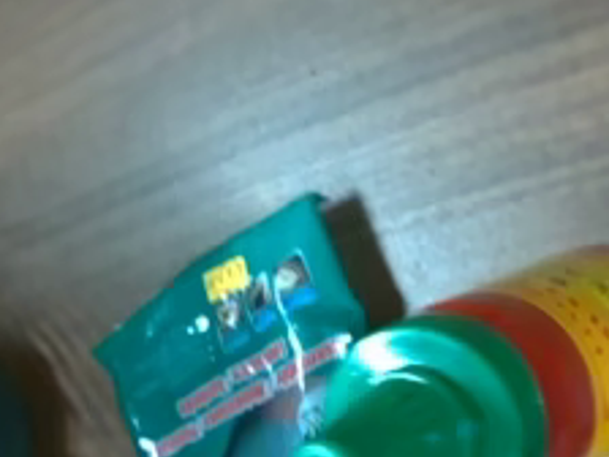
**When you look at this photo, can you tell me which of the two, the spot at pixel 485,189 or the spot at pixel 169,123, is positioned farther away from the camera that took it?
A) the spot at pixel 485,189
B) the spot at pixel 169,123**
B) the spot at pixel 169,123

**Need depth of the spot at pixel 216,316 from the camera.
A) 72.1 cm
B) 16.7 cm
C) 34.7 cm**
C) 34.7 cm

**For this photo, is the spot at pixel 6,227 or the spot at pixel 232,344 closer to the camera?
A) the spot at pixel 232,344
B) the spot at pixel 6,227**
A) the spot at pixel 232,344

**Estimate the distance between the camera and the spot at pixel 482,297.
A) 8.2 cm
B) 17.5 cm
C) 37.3 cm
D) 79.8 cm**
B) 17.5 cm

**What's the distance to the spot at pixel 485,96 from the camera position?
A) 14.1 cm
B) 6.4 cm
C) 30.8 cm**
C) 30.8 cm

